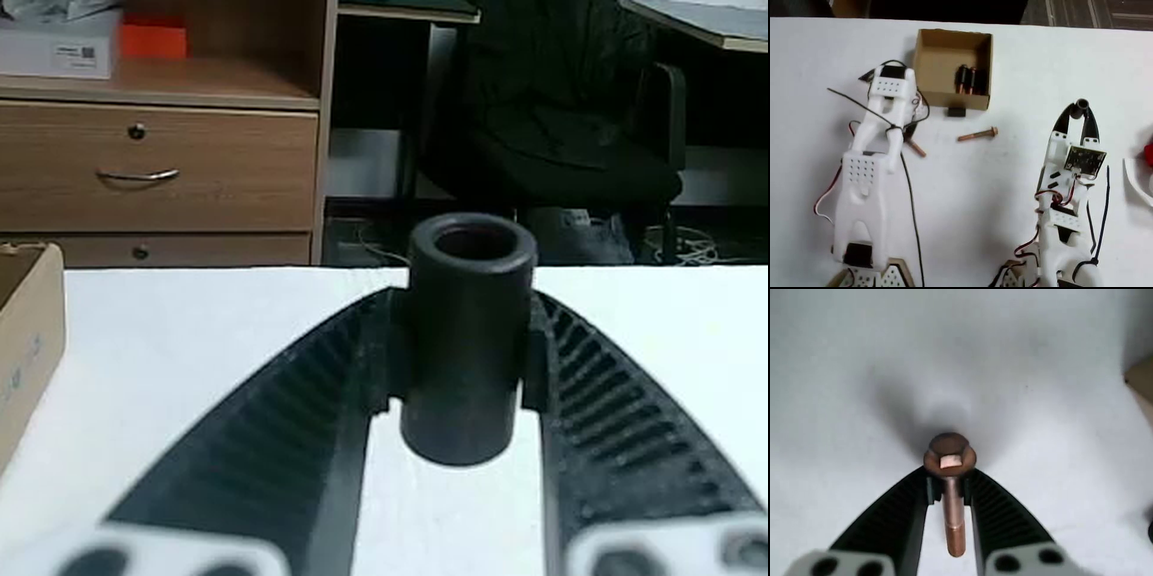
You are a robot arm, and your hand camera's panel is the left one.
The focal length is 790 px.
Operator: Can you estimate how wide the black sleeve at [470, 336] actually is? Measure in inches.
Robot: 0.7 in
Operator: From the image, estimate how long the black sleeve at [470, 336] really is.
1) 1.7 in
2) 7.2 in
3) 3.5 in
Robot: 1
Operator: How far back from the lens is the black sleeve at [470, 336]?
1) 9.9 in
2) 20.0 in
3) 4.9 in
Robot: 3
